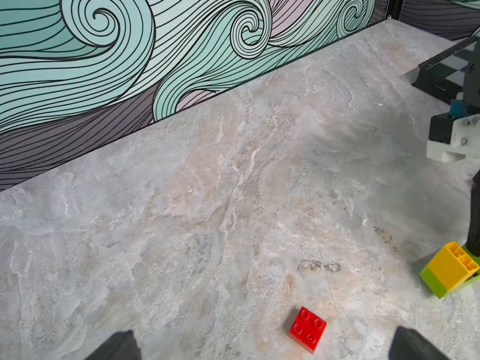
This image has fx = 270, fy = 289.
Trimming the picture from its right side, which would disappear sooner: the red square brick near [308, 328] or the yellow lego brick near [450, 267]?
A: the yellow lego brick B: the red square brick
A: the yellow lego brick
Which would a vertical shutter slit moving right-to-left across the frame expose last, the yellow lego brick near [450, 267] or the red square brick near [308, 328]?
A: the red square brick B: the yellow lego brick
A: the red square brick
